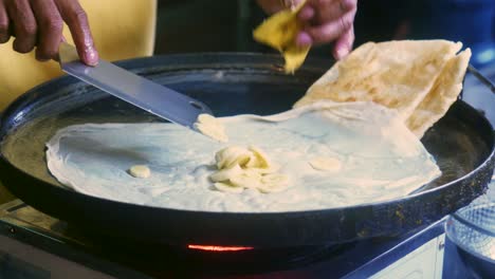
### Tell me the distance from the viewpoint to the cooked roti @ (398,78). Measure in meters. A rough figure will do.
Around 1.10 meters.

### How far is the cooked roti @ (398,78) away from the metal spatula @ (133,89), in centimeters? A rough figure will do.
Around 28 centimeters.

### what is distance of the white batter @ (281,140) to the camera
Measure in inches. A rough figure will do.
Around 41 inches.

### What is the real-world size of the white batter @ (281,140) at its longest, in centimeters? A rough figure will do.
Around 35 centimeters.

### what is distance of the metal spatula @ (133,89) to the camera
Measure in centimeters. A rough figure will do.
Around 98 centimeters.

